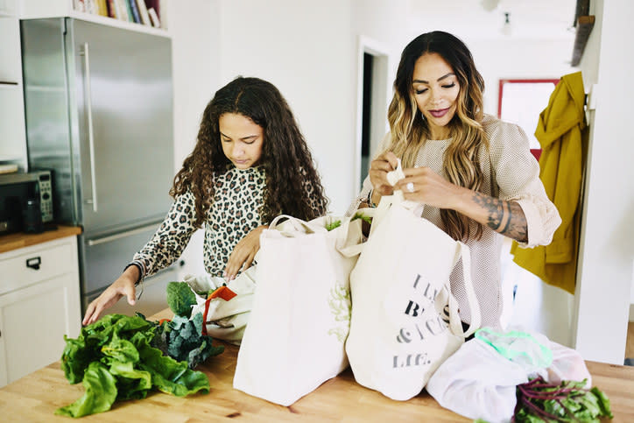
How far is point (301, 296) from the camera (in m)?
1.041
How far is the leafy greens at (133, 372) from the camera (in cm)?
106.8
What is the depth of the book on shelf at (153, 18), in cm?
323.8
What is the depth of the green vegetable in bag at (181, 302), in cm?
129.3
